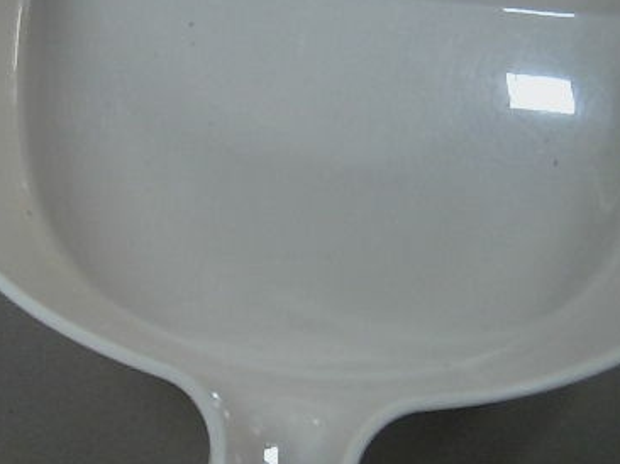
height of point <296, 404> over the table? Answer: 3.3 cm.
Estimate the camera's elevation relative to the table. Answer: 23.1 cm.
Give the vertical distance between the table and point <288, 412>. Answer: 3.6 cm.
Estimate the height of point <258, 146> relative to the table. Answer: 0.0 cm.
